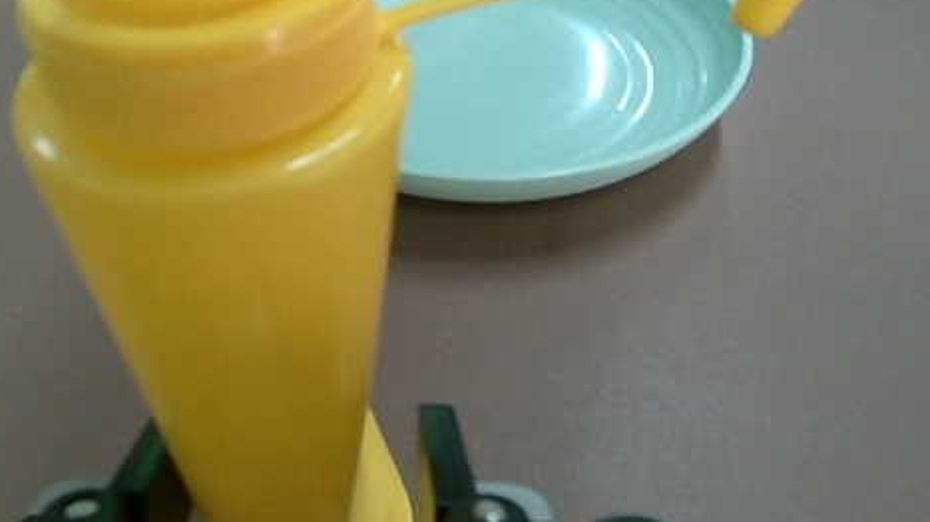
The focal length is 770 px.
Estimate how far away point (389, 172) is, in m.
0.089
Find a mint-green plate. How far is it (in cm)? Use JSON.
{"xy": [562, 92], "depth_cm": 29.4}
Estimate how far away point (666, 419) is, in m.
0.197
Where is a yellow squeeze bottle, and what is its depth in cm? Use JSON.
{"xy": [212, 90], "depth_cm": 6.9}
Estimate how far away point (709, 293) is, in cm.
22.6
